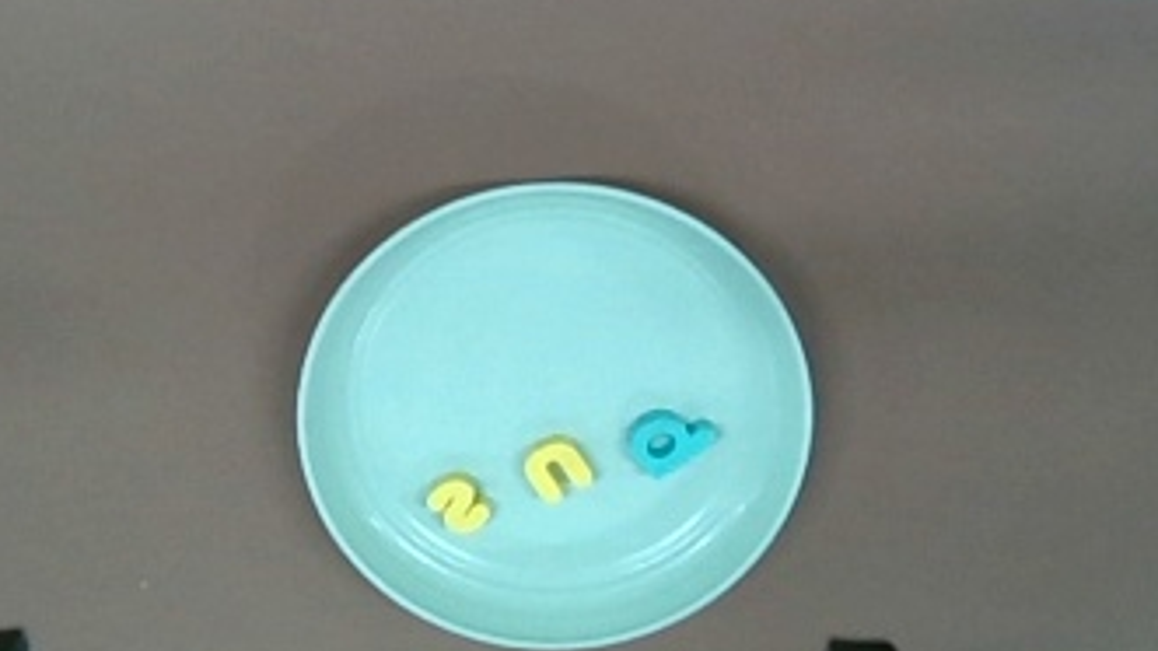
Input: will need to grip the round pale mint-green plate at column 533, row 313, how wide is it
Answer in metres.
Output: Looks like 0.197 m.
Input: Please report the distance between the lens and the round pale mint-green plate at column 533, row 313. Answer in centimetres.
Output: The camera is 53.1 cm from the round pale mint-green plate at column 533, row 313.
